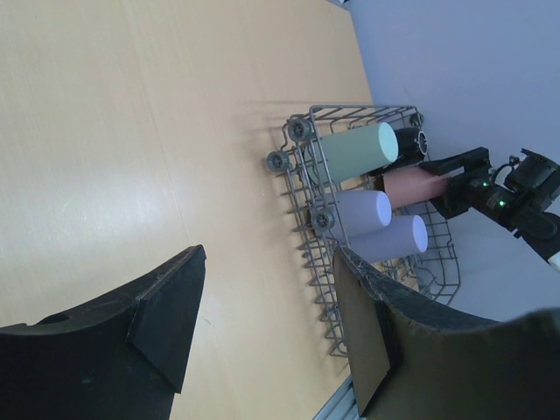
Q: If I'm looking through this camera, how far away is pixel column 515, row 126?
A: 68.7 centimeters
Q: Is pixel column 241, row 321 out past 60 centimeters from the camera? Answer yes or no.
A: no
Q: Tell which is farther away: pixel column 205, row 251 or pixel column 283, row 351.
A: pixel column 283, row 351
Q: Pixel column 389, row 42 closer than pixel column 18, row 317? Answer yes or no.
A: no
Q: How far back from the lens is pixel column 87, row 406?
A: 6.7 centimeters
